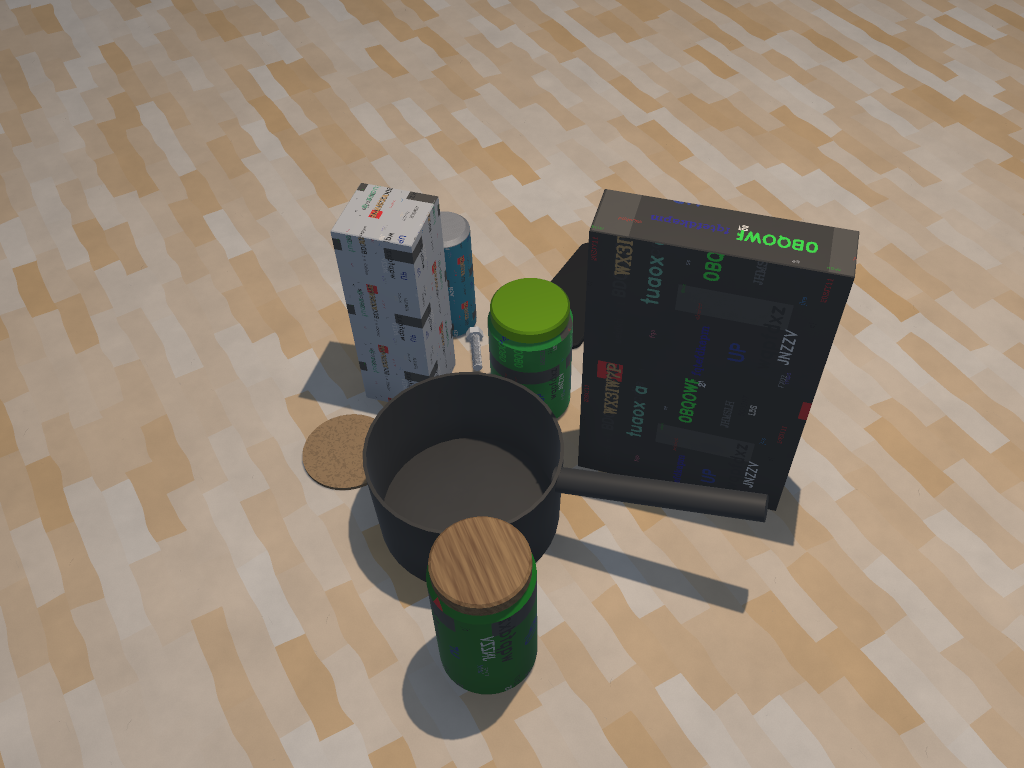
1. What is the depth value of the box at (705, 340)? Roughly is fine. Reply in plain English.
The depth is 74 cm.
2. how far away is the box at (705, 340) from the spot at (504, 641)
Roughly is fine. Reply in plain English.
Around 27 cm, point to point.
3. Report the depth value at the jar at (484, 604). Roughly is fine. Reply in plain English.
66 cm or so.
4. farther from camera: the spot at (651, 441) or the spot at (738, 202)? Reply in plain English.
The spot at (738, 202).
5. Is the camera closer to the spot at (617, 196) than to the spot at (57, 573)?
Yes.
6. Give me the range from the camera to the spot at (503, 406). Roughly is fine. Reply in plain English.
It's roughly 89 cm from the lens.
7. Check whether the distance from the camera to the spot at (386, 217) exceeds 180 cm.
No.
8. How far away does the spot at (504, 641) sit from the point where this was shot? Roughly is fine. Reply in plain English.
Roughly 70 cm.
